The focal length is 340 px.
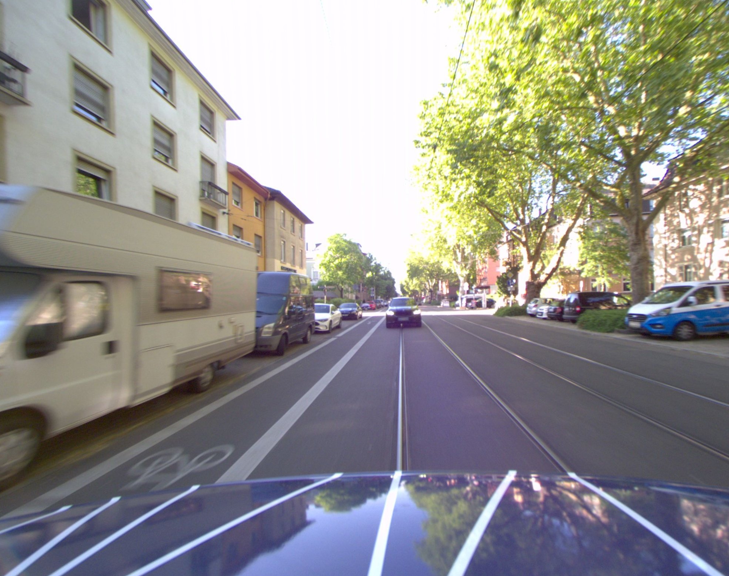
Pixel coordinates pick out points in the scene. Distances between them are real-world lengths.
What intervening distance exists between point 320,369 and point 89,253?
5617 mm

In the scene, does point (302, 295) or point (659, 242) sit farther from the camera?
point (659, 242)

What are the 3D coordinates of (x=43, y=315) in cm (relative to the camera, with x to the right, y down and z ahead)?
(-315, 28, 371)

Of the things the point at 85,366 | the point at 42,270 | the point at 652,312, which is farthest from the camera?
the point at 652,312

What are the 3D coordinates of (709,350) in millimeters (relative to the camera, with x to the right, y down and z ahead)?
(10363, 1867, 8990)

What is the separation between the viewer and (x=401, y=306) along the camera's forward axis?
20.1 meters

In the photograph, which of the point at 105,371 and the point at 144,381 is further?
the point at 144,381

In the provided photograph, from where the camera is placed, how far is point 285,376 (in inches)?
318

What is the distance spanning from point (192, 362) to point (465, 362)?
6.07m

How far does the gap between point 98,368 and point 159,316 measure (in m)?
1.10

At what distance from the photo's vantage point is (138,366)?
15.3 feet

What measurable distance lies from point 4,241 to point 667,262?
3644 cm

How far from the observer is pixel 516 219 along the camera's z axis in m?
30.2

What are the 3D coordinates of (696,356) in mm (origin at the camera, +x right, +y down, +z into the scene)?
(9411, 1926, 8520)

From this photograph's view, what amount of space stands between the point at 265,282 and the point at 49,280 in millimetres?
8041

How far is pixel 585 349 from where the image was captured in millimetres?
9886

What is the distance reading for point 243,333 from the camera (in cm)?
771

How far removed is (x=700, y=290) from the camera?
33.6ft

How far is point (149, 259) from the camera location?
484 cm

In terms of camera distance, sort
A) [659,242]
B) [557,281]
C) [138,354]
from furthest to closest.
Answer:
[557,281], [659,242], [138,354]

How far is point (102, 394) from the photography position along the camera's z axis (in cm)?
426

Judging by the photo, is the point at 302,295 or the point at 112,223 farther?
the point at 302,295

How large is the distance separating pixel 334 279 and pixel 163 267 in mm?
55102
